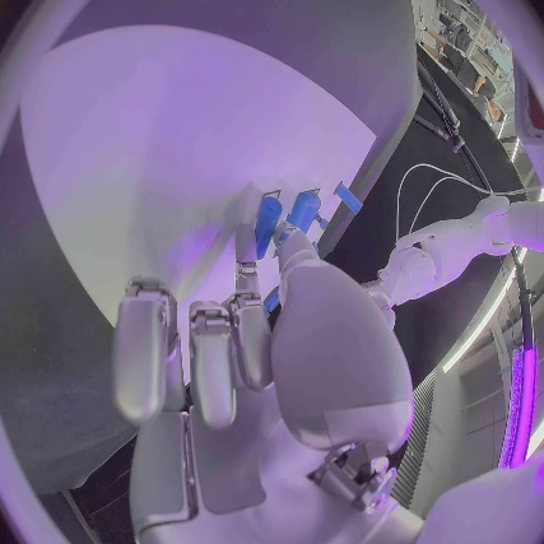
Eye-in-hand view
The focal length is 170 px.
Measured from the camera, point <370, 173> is 41.0 cm away.
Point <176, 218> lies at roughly 8.7 cm from the camera.
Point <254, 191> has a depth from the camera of 12.3 cm.
